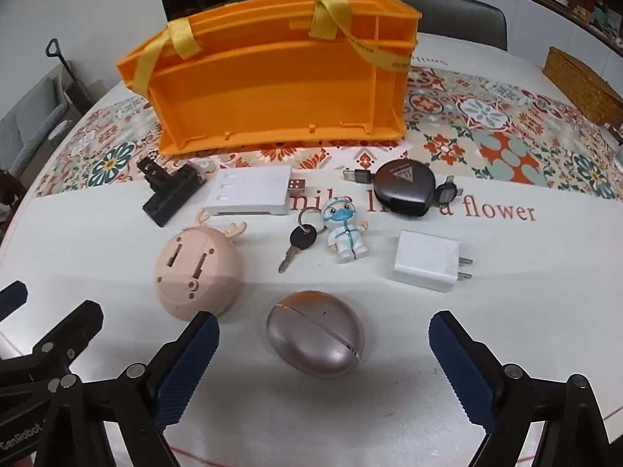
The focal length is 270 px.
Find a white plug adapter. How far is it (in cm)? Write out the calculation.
Pixel: (428, 261)
Edge pixels: (428, 288), (439, 236)
Size in the image = √((439 − 428)² + (288 − 236)²) = 53 px
Actual size ≈ 3.8 cm
Depth = focal length × actual size ÷ size in the image = 270 × 3.8 ÷ 53 = 19.4 cm
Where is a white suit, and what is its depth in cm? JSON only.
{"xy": [346, 234], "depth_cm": 20.0}
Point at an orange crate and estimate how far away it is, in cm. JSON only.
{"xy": [275, 79], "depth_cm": 22.1}
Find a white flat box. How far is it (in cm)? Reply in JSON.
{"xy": [248, 196], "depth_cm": 22.8}
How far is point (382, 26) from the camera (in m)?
0.167
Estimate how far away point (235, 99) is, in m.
0.239
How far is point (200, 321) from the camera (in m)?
0.097
